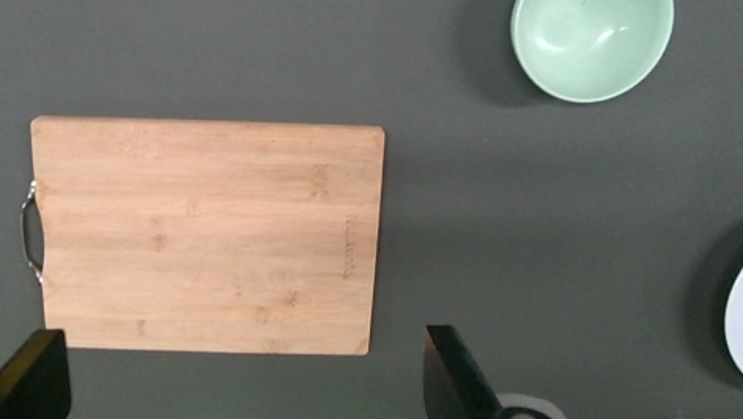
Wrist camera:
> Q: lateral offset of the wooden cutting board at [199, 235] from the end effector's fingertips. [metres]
0.076 metres left.
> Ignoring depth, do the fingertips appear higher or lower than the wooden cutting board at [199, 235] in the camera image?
Lower.
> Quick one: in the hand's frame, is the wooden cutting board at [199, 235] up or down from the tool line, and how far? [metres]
0.073 metres down.
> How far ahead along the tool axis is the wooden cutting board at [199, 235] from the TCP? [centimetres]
42.8 centimetres.
